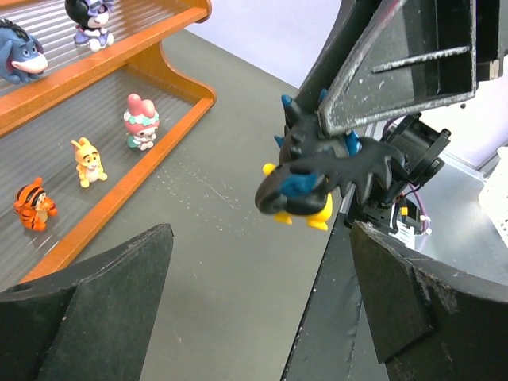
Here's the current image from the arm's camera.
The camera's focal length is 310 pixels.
Distance from the end of the fingers to the pink-red toy, please. [meters] Round it. Number only.
=> 0.30
